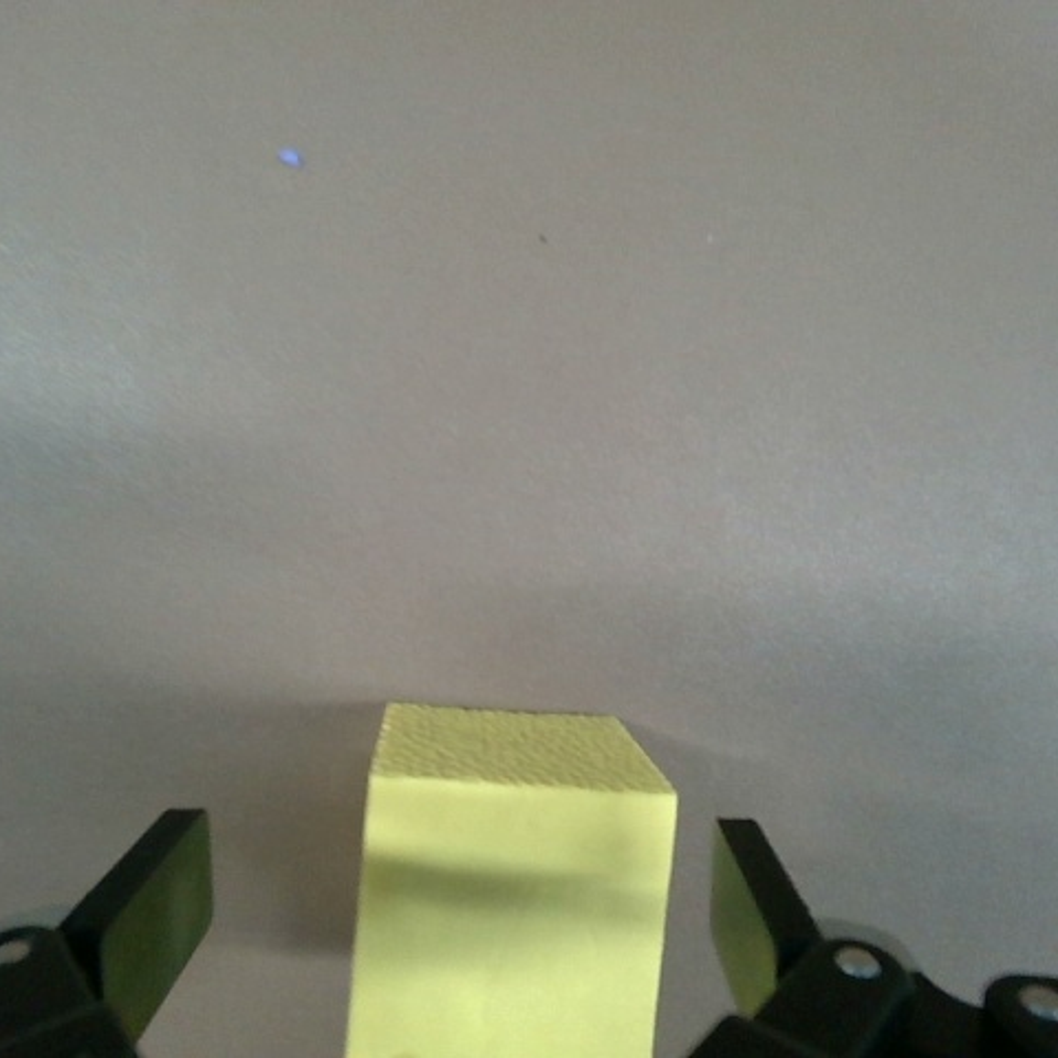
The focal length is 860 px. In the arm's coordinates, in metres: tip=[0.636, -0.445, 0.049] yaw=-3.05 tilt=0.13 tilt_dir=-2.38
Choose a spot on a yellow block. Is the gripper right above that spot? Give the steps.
Yellow block: pixel (521, 827)
Spot straight below the gripper: (462, 861)
Error right in the image ≈ 0.011 m
Error up in the image ≈ 0.007 m
Image right, in the arm's axes = (cos(yaw), sin(yaw)) = (cos(-3.05), sin(-3.05)) = (-0.996, -0.091)
Image up, in the arm's axes = (-sin(yaw), cos(yaw)) = (0.091, -0.996)
Move = error right × image right + error up × image up = 0.011 × (-0.996, -0.091) + 0.007 × (0.091, -0.996) = (-0.010, -0.008) m
Goal = tip + move = (0.636, -0.445) + (-0.010, -0.008) = (0.626, -0.453) m
Length of the move = √((-0.010)² + (-0.008)²) = 0.013 m
Lined up (within 0.02 m)? 0.013 < 0.02, so yes
